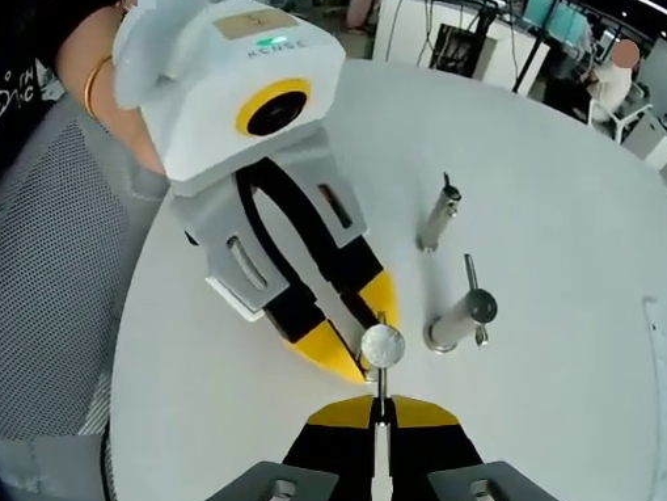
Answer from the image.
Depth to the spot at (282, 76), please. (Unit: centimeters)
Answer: 7.0
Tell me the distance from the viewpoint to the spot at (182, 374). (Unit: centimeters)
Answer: 16.2
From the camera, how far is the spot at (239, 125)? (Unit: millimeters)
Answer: 79
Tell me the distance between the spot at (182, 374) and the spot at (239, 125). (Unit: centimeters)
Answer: 16.9
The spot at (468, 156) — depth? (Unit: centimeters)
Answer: 27.5
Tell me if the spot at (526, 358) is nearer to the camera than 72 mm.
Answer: no
